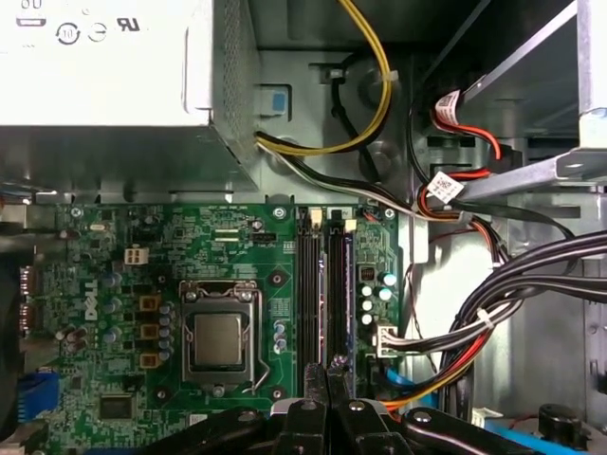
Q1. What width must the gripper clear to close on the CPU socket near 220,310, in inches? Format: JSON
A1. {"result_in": 1.9}

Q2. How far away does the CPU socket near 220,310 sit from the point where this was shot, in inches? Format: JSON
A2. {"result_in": 9.5}

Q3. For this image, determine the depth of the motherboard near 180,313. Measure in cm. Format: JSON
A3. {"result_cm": 24.3}

